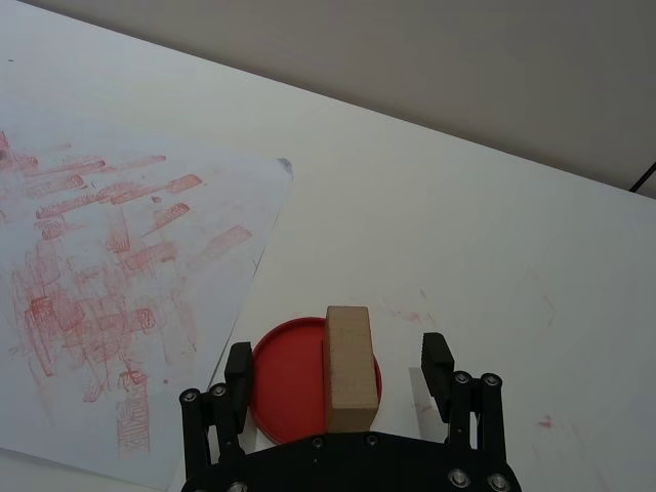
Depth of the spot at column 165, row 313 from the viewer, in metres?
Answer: 0.205 m
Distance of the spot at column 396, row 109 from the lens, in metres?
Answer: 0.341 m
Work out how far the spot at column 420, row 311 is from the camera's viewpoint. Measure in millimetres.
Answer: 226 mm
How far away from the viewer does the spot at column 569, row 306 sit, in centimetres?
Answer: 23.8 cm
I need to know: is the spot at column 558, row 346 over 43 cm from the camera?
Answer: no
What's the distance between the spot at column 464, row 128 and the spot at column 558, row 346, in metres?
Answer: 0.191 m
